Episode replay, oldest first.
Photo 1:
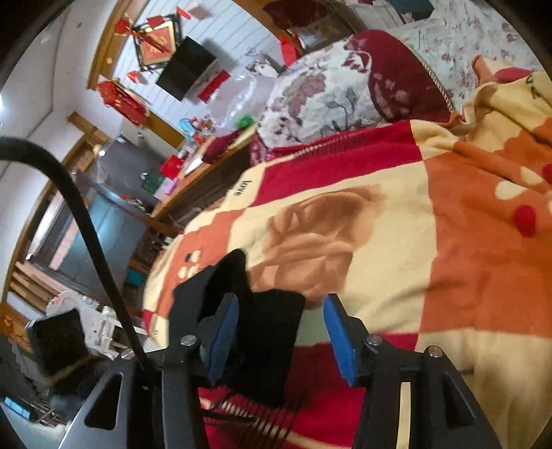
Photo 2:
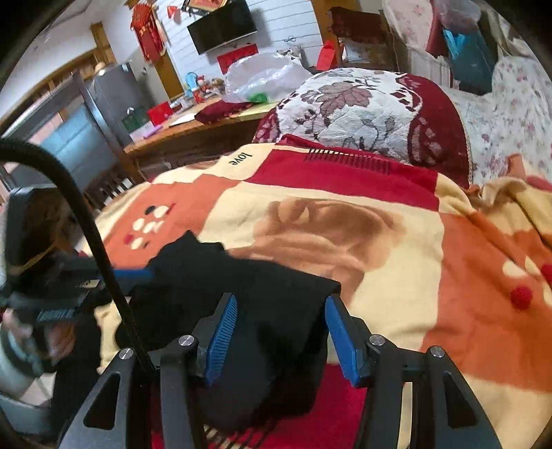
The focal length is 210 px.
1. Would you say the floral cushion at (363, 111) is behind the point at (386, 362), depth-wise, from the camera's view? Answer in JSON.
{"value": true}
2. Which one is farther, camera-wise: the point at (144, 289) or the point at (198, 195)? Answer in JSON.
{"value": "point at (198, 195)"}
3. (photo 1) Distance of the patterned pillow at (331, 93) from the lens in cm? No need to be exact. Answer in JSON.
{"value_cm": 34}
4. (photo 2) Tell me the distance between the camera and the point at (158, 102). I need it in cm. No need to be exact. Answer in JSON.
{"value_cm": 214}
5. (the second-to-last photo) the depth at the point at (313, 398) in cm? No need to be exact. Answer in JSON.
{"value_cm": 16}
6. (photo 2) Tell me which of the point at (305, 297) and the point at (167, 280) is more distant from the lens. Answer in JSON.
{"value": "point at (167, 280)"}
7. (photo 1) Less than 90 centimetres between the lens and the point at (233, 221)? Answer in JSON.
{"value": true}
